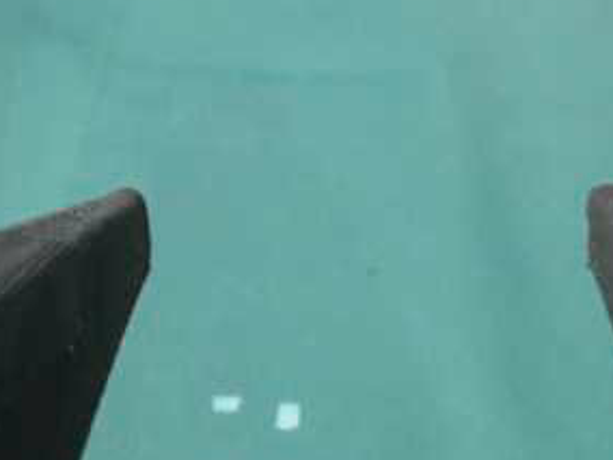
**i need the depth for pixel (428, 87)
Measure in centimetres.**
56.9 cm

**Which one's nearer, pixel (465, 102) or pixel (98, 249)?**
pixel (98, 249)

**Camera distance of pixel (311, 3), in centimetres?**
60.3 cm

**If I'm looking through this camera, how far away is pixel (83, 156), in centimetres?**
53.1 cm

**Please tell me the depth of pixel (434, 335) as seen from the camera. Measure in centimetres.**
48.0 cm

